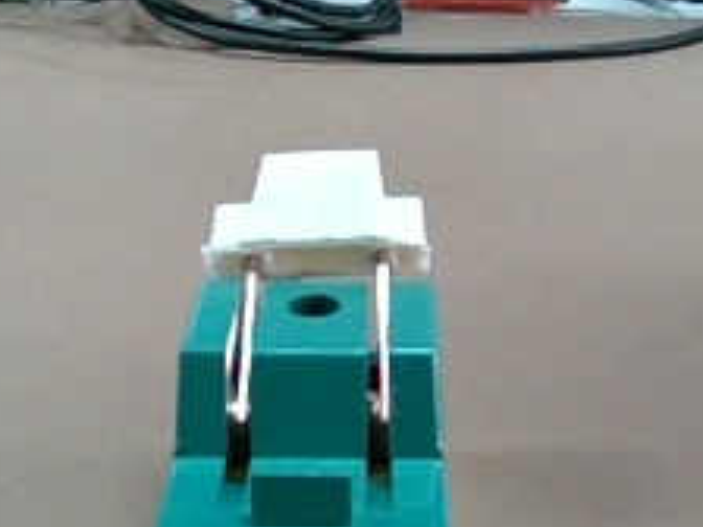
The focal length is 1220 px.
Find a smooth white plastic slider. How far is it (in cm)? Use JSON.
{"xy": [318, 214], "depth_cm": 21.4}
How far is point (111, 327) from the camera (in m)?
0.30
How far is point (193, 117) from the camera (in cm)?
44.6
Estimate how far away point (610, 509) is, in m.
0.23
